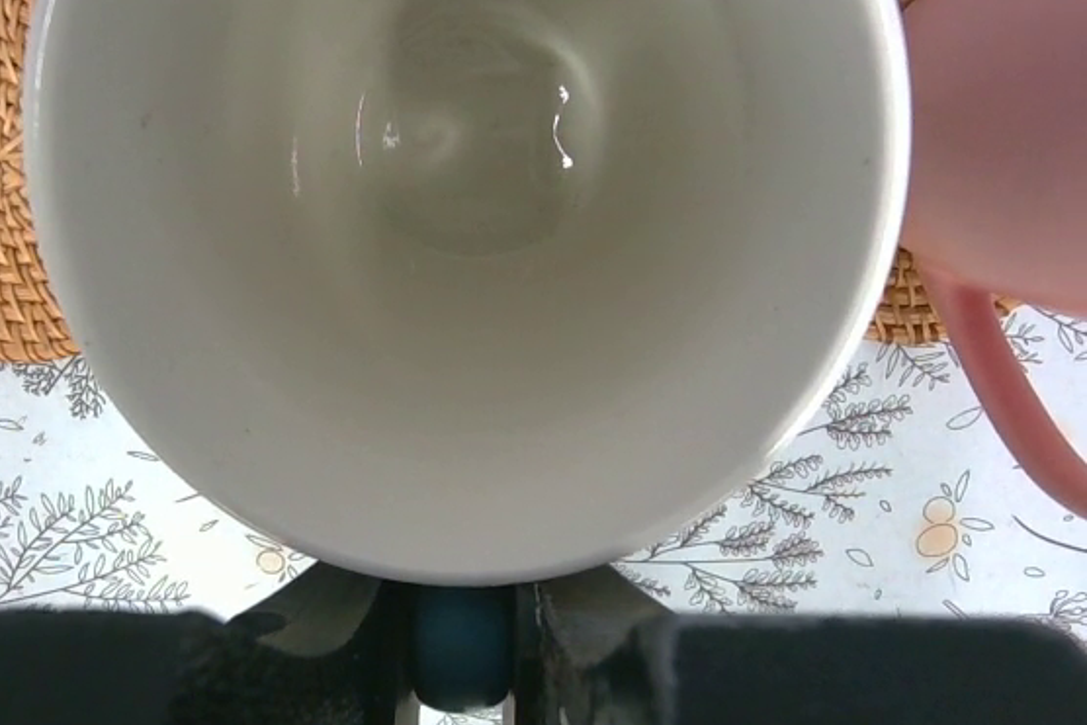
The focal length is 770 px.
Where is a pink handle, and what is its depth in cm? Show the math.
Pixel: (1015, 409)
Endpoints: (980, 402), (1024, 377)
Apparent size = √((1024 - 980)² + (402 - 377)²) = 51 px
Physical size ≈ 1.1 cm
Depth = focal length · physical size / apparent size = 770 · 1.1 / 51 = 16.6 cm
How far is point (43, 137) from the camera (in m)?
0.080
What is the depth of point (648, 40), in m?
0.117
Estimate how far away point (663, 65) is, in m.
0.115
